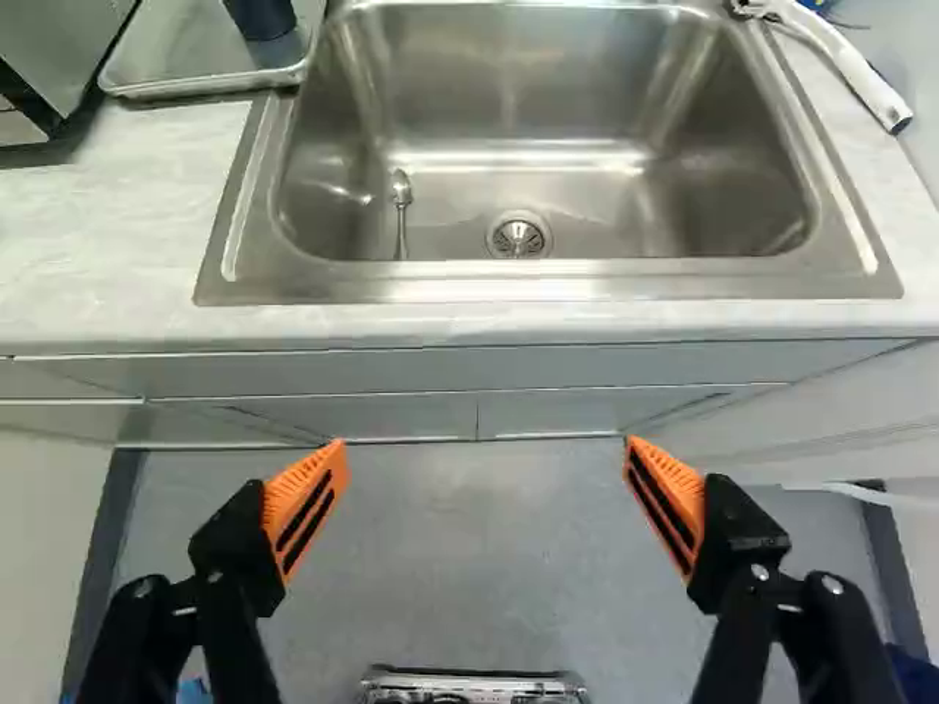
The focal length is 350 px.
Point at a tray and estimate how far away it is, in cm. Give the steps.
Position in the image: (176, 44)
Opposite edges: (113, 49), (308, 49)
Apparent size = 308 - 113 = 195 px
Actual size: about 21.9 cm
Distance = focal length * actual size / apparent size = 350 * 21.9 / 195 = 39.3 cm
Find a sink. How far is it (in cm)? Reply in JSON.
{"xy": [587, 276], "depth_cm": 31.1}
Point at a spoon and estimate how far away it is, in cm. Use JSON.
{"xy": [401, 191], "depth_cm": 58.7}
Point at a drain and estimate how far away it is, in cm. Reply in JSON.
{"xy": [518, 236], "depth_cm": 59.5}
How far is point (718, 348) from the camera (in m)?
0.347
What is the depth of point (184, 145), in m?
0.360
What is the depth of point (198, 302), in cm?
29.9
